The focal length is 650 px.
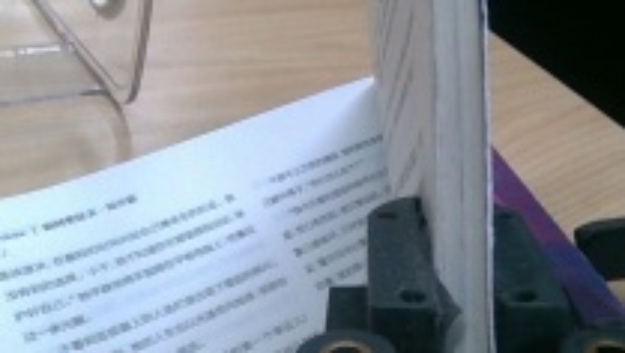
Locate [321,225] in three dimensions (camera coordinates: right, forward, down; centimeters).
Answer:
(0.3, 22.2, 1.7)

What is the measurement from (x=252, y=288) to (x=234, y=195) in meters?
0.04

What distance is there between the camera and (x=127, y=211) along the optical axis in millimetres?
214

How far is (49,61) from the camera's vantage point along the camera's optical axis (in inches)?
11.67

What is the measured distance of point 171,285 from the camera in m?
0.20

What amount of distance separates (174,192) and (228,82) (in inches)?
4.43

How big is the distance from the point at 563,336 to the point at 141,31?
0.22m

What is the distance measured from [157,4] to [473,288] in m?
0.32

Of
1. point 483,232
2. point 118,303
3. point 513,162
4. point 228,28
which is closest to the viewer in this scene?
point 483,232

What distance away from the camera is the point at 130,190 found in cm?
22.0

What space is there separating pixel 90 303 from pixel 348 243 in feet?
0.27

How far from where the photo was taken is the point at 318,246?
217 mm

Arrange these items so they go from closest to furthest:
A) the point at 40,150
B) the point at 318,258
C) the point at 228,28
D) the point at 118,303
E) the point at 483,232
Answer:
the point at 483,232
the point at 118,303
the point at 318,258
the point at 40,150
the point at 228,28

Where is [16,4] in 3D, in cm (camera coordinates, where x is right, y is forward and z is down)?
(-14.0, 32.6, -8.1)

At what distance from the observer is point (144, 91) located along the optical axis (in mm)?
298

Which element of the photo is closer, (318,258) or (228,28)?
(318,258)

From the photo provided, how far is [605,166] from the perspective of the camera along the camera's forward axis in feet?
1.20

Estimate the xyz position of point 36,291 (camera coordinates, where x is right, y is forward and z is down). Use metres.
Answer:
(-0.078, 0.190, 0.033)

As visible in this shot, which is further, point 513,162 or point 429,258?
point 513,162

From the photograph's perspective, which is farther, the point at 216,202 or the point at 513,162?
the point at 513,162

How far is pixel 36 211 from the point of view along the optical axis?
208mm

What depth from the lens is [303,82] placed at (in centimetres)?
34.2

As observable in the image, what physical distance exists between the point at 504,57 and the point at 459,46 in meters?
0.39
